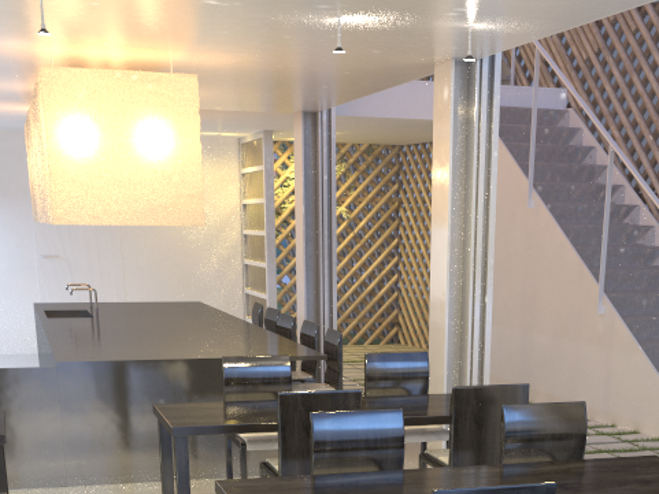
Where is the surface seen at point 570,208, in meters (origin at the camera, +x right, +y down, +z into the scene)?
(1.05, -0.16, 5.16)

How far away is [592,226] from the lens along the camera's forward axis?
5059 millimetres

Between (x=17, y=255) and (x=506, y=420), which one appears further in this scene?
(x=17, y=255)

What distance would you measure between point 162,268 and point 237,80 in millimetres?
3034

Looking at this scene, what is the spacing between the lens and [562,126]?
585 cm

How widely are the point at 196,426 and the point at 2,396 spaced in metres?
0.98

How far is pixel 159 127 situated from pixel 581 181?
98.1 inches

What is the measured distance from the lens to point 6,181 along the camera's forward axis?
6.97 meters

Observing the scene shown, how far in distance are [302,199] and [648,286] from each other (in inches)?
63.2

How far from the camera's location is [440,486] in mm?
1995

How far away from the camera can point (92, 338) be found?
4.10 metres

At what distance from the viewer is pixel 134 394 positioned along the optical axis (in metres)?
3.47

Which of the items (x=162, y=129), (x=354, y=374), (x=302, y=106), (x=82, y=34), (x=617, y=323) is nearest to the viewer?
(x=82, y=34)

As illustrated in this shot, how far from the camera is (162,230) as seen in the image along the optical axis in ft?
23.6

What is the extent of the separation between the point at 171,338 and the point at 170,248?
3131 millimetres

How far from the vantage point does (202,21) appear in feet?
10.2

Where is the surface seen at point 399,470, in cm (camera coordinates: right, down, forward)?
(13, 41, 214)

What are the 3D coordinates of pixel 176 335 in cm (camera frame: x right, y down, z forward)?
(-55, 32, 422)

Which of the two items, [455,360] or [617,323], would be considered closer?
[455,360]

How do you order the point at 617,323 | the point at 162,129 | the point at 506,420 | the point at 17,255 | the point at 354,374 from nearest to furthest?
the point at 506,420 → the point at 162,129 → the point at 617,323 → the point at 354,374 → the point at 17,255

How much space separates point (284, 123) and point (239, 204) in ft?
4.06

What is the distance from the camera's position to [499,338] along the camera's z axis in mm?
5391

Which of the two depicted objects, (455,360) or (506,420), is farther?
(455,360)
